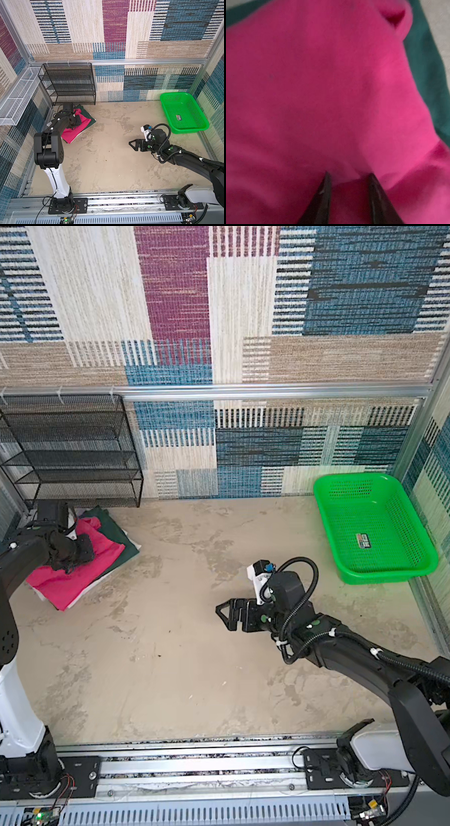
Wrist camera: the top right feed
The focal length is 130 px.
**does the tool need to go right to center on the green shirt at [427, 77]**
Yes.

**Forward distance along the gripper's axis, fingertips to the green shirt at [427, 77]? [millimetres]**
54 millimetres.

